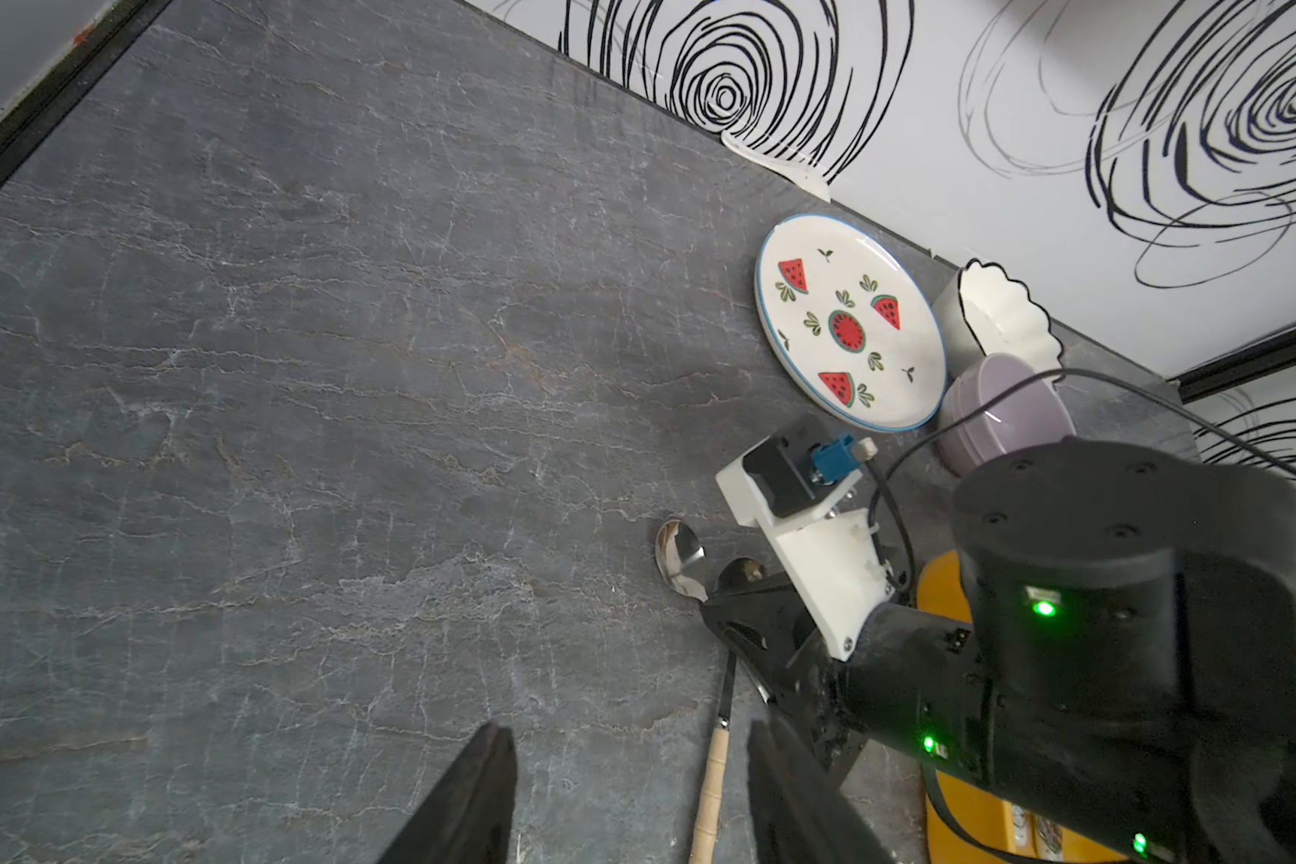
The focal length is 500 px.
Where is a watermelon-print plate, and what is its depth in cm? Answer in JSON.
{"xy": [848, 321], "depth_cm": 45.5}
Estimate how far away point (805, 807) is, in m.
0.070
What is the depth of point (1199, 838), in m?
0.138
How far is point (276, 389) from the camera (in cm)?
27.3
